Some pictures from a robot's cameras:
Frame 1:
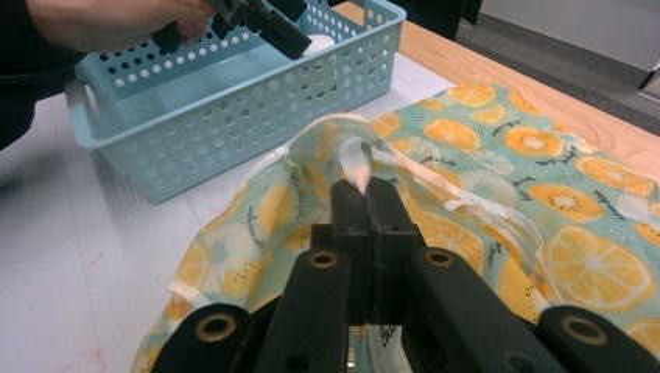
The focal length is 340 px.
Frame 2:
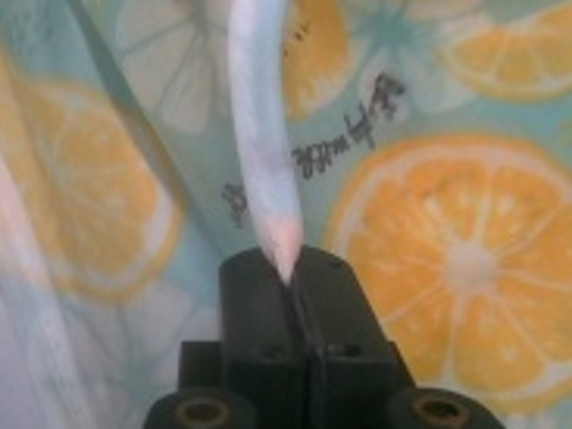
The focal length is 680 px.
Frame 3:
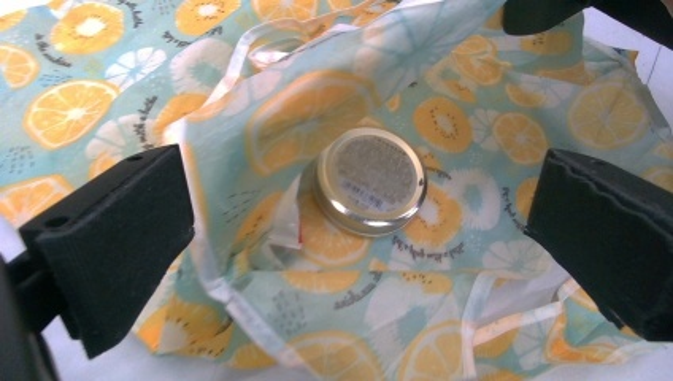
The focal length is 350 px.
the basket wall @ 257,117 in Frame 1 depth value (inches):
11.6
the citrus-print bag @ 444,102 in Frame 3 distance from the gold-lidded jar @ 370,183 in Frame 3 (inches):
4.4
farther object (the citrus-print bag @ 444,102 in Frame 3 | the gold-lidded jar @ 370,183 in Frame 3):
citrus-print bag
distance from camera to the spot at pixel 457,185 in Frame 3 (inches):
9.5
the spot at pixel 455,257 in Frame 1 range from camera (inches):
2.9
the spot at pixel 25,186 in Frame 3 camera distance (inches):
7.0
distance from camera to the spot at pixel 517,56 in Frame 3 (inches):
11.2
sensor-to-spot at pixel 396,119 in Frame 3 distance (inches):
10.0
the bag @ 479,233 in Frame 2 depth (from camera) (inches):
4.8
